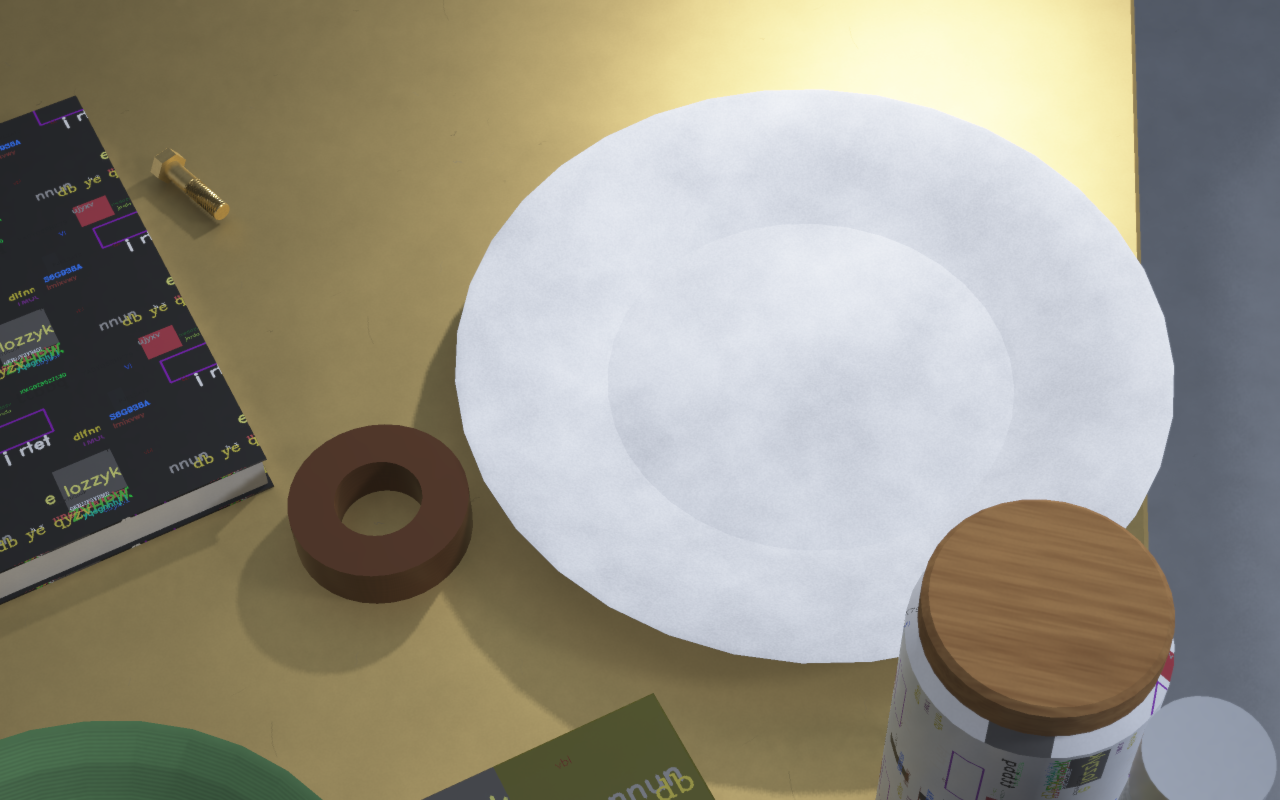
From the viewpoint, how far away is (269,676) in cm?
76.8

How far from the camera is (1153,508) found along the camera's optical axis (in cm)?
173.6

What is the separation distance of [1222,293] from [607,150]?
1.105m

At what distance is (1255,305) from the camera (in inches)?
72.99

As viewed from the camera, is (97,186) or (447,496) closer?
(447,496)

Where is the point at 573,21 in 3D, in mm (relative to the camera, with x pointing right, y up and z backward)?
(-29, 166, -957)

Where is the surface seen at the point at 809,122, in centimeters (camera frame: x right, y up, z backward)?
(7.0, 11.4, -89.4)

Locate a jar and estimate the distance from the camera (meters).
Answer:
(1028, 659), 0.593 meters

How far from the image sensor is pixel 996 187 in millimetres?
874

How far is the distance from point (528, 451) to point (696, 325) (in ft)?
0.305

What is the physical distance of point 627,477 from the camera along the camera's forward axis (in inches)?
31.82

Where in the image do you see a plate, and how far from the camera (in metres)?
[802,363], 0.840 metres

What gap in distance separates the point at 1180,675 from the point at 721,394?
3.027ft

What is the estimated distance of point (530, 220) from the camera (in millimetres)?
862

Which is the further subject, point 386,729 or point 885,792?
point 386,729

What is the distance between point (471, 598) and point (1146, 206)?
1266mm

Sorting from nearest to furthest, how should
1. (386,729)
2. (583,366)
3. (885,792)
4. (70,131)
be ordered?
(885,792), (386,729), (583,366), (70,131)

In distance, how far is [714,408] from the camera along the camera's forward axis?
82.8 cm

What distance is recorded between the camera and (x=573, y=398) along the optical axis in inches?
32.57
